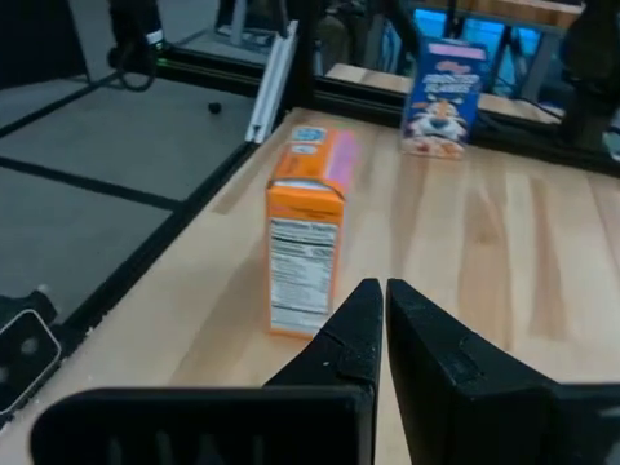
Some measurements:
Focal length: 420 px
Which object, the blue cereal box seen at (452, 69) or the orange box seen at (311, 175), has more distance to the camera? The blue cereal box is further away.
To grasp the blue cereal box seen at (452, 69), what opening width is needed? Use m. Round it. 0.07 m, roughly.
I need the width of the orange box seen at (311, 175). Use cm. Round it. That'd be about 4 cm.
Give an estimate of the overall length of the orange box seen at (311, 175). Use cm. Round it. Approximately 14 cm.
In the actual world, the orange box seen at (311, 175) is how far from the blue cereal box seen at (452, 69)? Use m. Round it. approx 0.28 m
